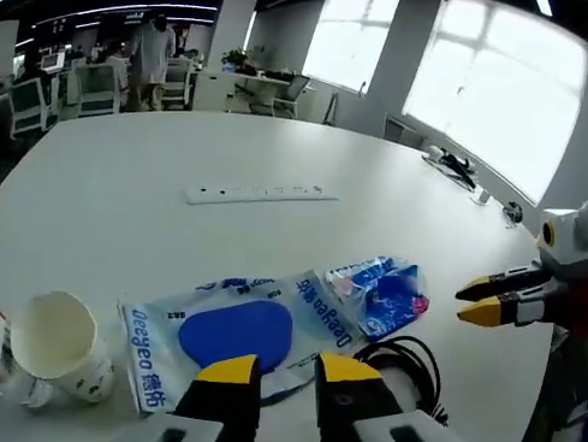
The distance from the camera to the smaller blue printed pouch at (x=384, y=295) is 30.2 cm.
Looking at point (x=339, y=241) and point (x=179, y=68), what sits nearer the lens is point (x=339, y=241).
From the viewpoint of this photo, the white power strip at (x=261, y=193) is 44.2 cm away.
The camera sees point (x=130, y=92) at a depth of 180.6 cm.
